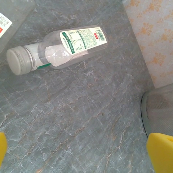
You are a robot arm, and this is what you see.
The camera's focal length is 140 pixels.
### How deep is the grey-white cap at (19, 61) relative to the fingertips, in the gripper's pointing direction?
0.119 m.

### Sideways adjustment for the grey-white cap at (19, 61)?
Left 0.078 m.

